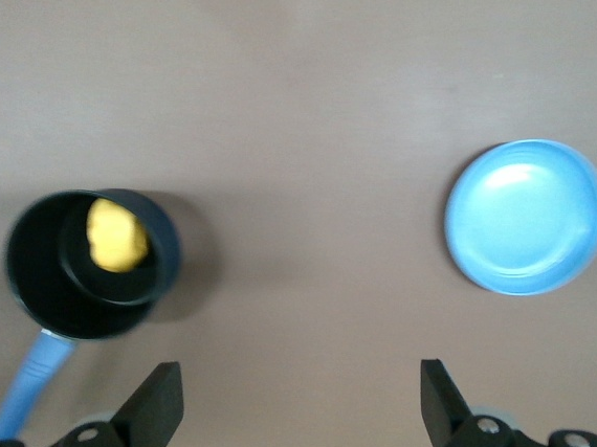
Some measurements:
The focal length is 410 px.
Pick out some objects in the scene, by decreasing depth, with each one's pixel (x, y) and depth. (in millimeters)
black pot: [51, 272], 491 mm
yellow object: [118, 242], 469 mm

